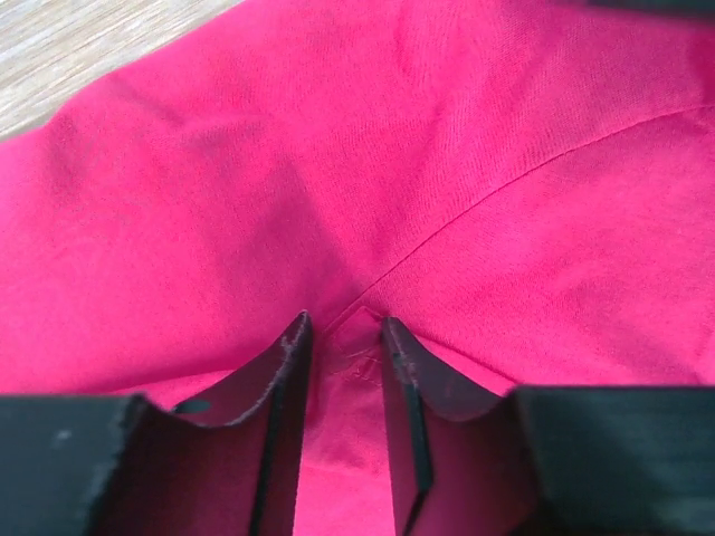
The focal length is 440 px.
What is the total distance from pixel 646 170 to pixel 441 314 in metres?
0.080

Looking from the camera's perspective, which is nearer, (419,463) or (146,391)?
(419,463)

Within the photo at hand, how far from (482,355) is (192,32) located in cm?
14.3

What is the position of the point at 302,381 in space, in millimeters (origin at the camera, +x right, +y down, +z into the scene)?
(-14, 28, 111)

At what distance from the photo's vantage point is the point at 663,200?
141 mm

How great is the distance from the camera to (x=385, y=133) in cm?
13.8

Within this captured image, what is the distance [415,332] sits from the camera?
152mm

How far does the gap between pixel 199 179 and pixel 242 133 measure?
0.067 feet

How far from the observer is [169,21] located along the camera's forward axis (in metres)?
0.140

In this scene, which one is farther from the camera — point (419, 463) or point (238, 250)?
point (238, 250)

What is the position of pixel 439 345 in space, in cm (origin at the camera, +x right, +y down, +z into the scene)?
(2.8, 2.6, 15.4)

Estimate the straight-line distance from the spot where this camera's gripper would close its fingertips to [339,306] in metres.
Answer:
0.007

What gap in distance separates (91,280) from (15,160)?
4.5cm

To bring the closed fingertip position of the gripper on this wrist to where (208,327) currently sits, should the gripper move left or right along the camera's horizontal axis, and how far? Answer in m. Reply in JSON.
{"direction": "left", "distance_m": 0.049}

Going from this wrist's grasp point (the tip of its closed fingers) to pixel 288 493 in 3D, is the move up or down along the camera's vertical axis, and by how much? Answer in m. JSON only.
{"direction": "down", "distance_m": 0.027}

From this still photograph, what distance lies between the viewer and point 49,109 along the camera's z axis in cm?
14.4

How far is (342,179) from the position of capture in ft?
0.462

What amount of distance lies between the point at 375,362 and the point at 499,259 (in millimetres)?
55

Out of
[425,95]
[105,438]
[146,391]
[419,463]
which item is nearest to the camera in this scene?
[105,438]

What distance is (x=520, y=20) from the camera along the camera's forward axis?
0.433 ft

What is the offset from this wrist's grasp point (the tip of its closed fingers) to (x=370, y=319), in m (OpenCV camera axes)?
(0.007, -0.001, 0.003)

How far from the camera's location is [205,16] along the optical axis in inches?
5.49

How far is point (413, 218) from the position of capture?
0.471 ft

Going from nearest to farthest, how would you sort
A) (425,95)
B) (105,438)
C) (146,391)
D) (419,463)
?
(105,438), (419,463), (425,95), (146,391)

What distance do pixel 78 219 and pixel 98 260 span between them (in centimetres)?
1.5

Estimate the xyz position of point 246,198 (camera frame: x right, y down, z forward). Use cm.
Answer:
(-3.6, -2.3, 14.1)
